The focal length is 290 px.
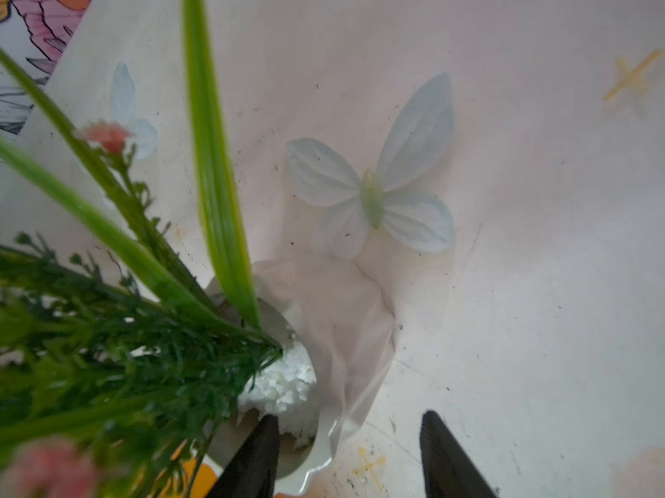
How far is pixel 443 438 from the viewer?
2.99 inches

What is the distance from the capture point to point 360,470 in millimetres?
182

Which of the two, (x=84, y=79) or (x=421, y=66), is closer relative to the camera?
(x=421, y=66)

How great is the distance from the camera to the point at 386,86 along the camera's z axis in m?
0.170

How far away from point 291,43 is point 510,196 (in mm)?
164

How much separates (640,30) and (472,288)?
12.5 cm

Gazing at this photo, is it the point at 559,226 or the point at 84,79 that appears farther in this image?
the point at 84,79

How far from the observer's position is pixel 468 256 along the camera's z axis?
152 mm

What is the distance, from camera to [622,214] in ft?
0.406

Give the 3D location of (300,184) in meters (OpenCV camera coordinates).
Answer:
(-0.021, -0.040, 0.197)

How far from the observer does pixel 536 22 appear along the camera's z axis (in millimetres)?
137

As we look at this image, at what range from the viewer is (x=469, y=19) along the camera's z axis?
150mm

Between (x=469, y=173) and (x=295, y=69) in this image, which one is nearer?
(x=469, y=173)

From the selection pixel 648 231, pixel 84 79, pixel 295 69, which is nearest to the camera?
pixel 648 231

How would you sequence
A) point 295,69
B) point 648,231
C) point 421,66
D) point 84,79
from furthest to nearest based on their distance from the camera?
point 84,79 → point 295,69 → point 421,66 → point 648,231

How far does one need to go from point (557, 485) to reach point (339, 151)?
0.206 metres

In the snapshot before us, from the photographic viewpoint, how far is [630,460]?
0.123 m

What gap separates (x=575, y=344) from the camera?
0.132m

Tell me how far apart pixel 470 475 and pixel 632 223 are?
13.1 cm

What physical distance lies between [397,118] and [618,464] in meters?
0.195

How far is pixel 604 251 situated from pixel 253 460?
0.163 m

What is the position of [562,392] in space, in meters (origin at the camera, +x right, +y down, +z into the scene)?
(0.114, 0.066, 0.134)

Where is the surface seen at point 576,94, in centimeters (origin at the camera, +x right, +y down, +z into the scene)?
(11.3, -6.6, 13.1)
